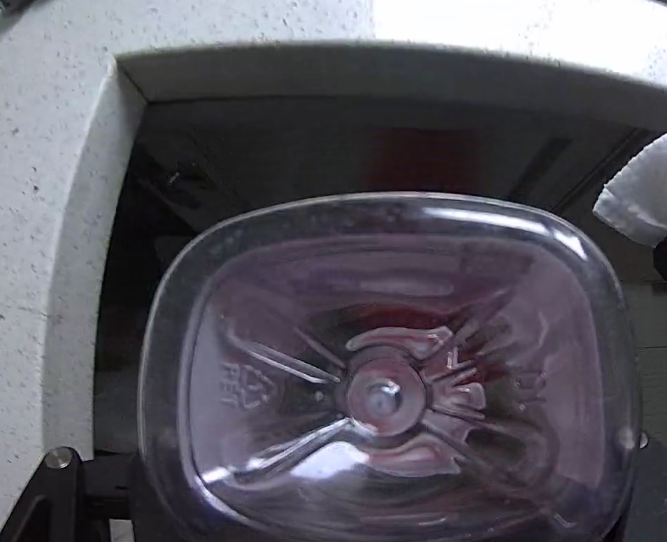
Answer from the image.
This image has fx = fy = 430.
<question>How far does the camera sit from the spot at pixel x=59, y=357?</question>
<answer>Depth: 0.184 meters.</answer>
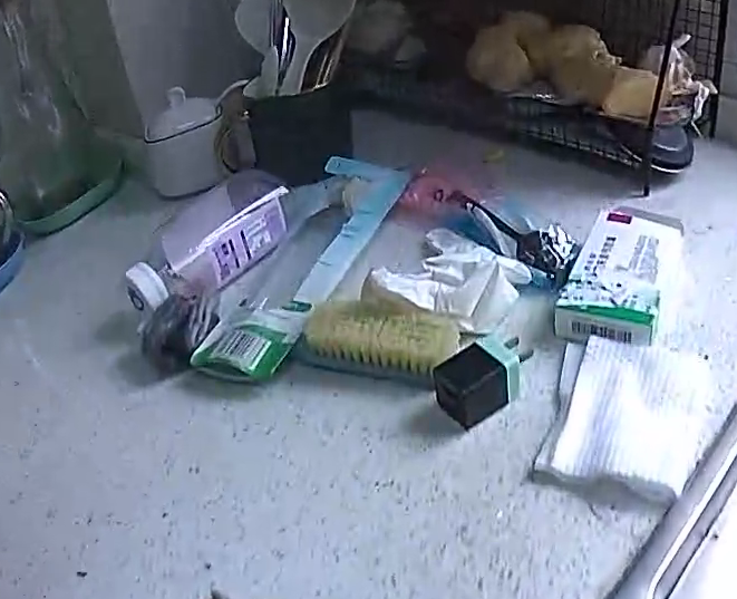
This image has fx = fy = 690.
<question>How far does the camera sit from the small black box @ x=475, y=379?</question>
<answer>Depth: 0.322 meters.</answer>
